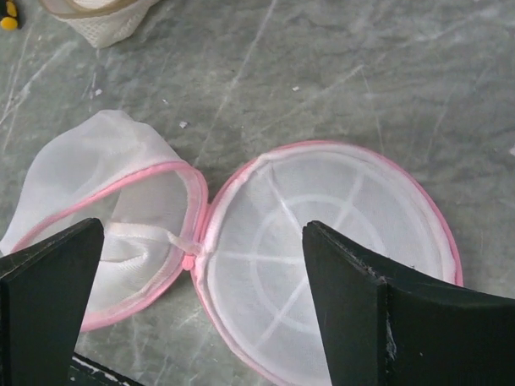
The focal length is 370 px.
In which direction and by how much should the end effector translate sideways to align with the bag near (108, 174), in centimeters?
6.7 cm left
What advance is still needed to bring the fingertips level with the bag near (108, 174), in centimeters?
8.0 cm
